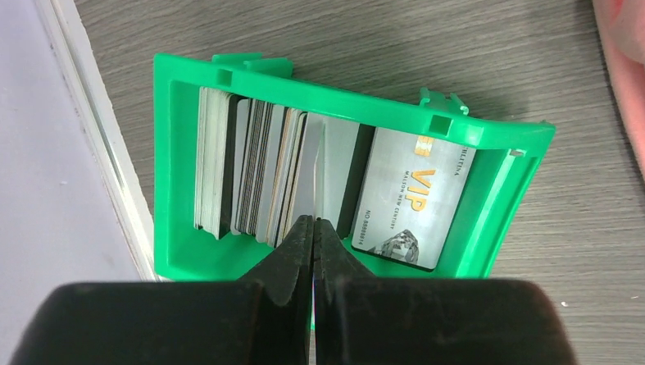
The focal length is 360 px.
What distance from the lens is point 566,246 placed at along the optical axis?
0.697 feet

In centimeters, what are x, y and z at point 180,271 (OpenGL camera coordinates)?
(-7.7, -4.9, -19.1)

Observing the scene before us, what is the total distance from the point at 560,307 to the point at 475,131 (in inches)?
6.65

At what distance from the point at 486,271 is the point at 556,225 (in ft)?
0.191

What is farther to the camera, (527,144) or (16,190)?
(16,190)

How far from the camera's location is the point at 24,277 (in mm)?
271

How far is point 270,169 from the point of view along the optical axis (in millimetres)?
194

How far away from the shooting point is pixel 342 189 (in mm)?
214

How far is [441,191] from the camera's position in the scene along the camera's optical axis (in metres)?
0.202

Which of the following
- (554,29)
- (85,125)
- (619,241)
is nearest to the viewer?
(554,29)

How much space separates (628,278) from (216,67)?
0.838 feet

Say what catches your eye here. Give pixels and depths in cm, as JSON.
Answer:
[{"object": "silver card", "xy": [408, 198], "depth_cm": 20.8}, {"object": "green tray", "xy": [175, 187], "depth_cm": 18.0}]

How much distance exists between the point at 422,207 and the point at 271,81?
117 mm

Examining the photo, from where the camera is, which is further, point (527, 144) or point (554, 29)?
point (554, 29)

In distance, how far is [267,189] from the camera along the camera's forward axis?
0.651 ft

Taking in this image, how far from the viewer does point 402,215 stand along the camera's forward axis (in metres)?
0.213

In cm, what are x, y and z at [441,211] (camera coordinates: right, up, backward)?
(6.9, -1.7, -20.6)

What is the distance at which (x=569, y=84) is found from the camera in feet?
0.603
